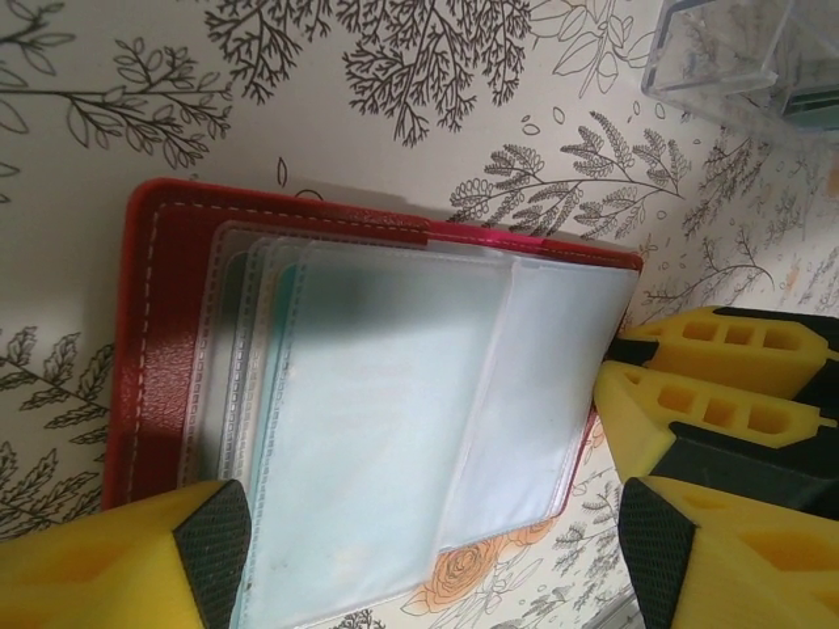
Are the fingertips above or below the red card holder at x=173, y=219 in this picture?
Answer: below
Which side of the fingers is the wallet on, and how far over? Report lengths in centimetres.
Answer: 1.0 cm left
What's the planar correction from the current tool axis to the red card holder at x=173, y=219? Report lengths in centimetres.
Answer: 4.2 cm left, then 5.0 cm up
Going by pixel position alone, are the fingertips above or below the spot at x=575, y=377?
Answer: below
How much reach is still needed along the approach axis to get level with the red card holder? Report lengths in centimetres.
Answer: about 1.0 cm
